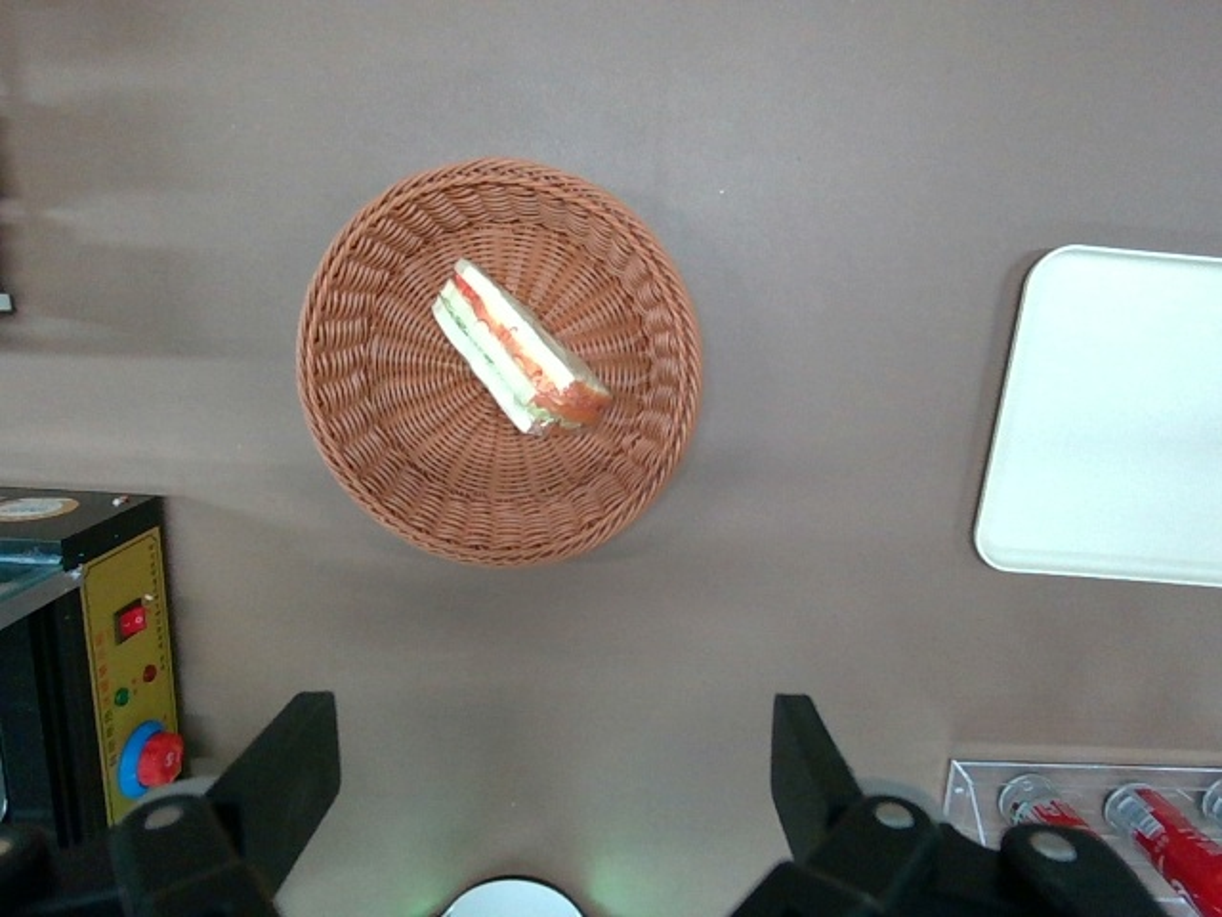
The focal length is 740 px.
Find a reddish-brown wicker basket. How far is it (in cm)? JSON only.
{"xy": [384, 430], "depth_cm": 58.7}
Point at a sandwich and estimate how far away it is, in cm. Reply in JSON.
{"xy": [520, 348], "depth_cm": 48.3}
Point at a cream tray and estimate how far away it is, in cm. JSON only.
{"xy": [1127, 409], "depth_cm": 59.7}
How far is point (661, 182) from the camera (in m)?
0.557
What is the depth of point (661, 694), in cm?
65.7
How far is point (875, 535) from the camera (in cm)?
62.4
